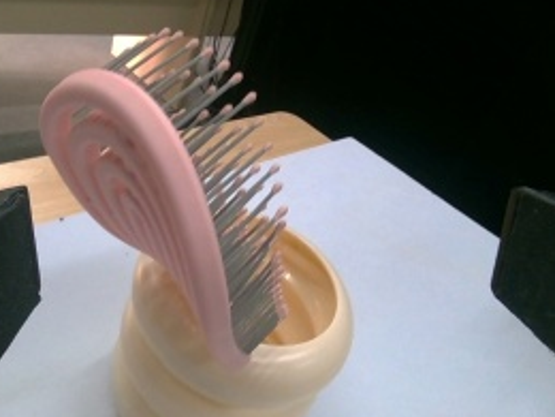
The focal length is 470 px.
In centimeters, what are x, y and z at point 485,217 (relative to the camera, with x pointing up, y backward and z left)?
(-1.9, -116.9, -48.6)

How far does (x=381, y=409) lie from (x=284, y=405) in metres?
0.134

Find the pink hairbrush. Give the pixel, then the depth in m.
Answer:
(176, 199), 0.092 m

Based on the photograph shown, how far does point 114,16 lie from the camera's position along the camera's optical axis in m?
1.476

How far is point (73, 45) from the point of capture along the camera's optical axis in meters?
2.093

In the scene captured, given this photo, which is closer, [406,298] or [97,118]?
[97,118]

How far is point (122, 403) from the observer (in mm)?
221

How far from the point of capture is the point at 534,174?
1075 mm

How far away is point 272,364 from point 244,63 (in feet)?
4.660

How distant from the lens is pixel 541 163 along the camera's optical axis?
1.062 metres

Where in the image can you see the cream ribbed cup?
(233, 364)

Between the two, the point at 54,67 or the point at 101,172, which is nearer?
the point at 101,172

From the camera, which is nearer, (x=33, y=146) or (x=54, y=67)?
(x=33, y=146)

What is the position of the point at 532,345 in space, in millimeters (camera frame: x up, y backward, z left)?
(-110, -408, -204)

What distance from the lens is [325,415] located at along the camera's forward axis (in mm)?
285

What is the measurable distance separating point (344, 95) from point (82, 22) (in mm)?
866

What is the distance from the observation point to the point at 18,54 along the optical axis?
1.861 m

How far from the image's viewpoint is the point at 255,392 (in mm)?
183
